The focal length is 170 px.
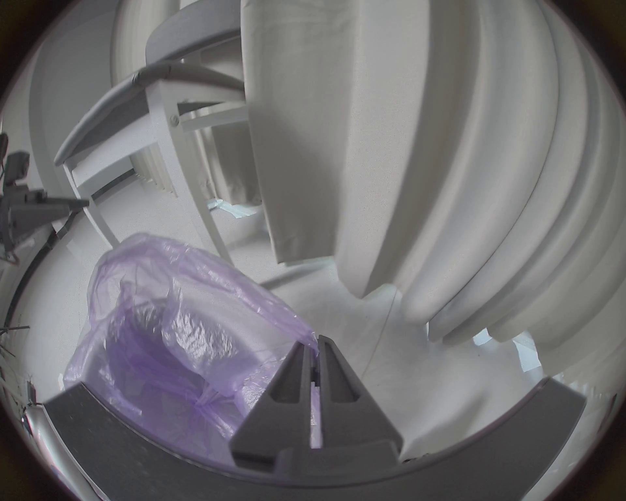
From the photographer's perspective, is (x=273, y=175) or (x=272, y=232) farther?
(x=272, y=232)

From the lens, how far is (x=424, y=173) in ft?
0.56

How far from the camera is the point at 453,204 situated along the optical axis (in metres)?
0.18

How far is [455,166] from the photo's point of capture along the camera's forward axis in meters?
0.17

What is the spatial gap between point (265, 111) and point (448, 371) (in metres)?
0.60

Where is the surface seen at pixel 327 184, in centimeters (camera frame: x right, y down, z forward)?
(2.9, -12.8, 30.6)

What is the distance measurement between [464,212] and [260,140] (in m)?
0.31

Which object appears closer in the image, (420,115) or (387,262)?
(420,115)

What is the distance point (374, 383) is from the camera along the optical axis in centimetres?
25.9

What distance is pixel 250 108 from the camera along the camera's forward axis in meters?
0.20

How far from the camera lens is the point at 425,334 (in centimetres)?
31.9

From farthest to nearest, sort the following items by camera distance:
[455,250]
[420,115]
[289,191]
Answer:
[289,191], [455,250], [420,115]

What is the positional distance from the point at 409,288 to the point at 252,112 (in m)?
0.42

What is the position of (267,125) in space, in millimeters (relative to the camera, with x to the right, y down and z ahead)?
(-70, -197, 221)

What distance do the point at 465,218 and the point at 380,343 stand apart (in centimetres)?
28.6

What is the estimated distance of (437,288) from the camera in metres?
0.23

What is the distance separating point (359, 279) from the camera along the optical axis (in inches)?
12.85

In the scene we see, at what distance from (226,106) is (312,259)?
1.660ft

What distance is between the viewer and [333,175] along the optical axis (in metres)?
0.29

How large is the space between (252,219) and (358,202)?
43.9 centimetres

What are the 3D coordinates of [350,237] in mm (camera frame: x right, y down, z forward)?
(72, -27, 318)

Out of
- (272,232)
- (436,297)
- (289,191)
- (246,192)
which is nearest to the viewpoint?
(436,297)
